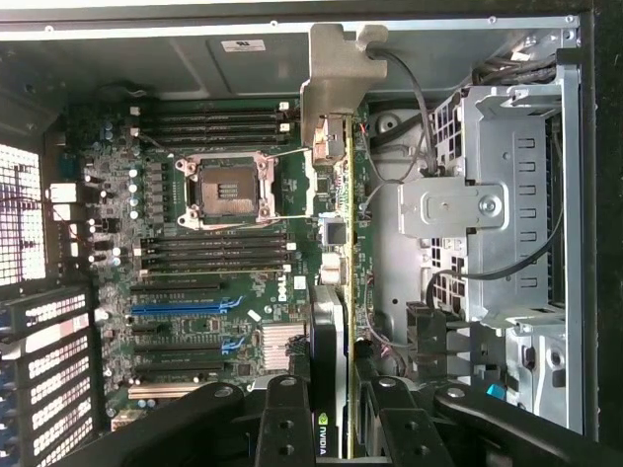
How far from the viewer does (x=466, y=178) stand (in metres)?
0.32

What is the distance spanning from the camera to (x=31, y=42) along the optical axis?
0.846ft

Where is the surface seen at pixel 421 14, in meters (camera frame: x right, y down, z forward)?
(0.070, -0.140, 0.248)

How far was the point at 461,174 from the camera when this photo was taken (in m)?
0.32

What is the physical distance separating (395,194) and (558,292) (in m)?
0.17

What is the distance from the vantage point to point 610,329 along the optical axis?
0.829 ft

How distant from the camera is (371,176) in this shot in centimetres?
39.8

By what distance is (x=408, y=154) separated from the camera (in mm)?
411

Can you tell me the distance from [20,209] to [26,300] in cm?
8.1

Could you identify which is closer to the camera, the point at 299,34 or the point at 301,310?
the point at 299,34

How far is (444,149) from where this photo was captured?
14.19 inches

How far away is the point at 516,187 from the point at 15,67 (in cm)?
39.5

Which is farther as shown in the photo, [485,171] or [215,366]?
[215,366]

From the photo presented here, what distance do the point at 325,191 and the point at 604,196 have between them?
22.4cm

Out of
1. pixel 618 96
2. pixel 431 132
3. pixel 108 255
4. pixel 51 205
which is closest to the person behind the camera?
pixel 618 96

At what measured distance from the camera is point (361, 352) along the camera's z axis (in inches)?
5.56

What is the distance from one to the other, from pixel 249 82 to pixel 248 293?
0.662ft

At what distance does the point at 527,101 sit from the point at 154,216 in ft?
1.10

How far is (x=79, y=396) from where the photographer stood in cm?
35.9

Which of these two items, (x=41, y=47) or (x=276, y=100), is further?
(x=276, y=100)

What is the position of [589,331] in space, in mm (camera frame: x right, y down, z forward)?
(182, 64, 252)

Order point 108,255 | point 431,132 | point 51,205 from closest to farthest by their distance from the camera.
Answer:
point 431,132
point 51,205
point 108,255

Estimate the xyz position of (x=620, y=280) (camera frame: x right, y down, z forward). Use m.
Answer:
(0.205, 0.031, 0.255)
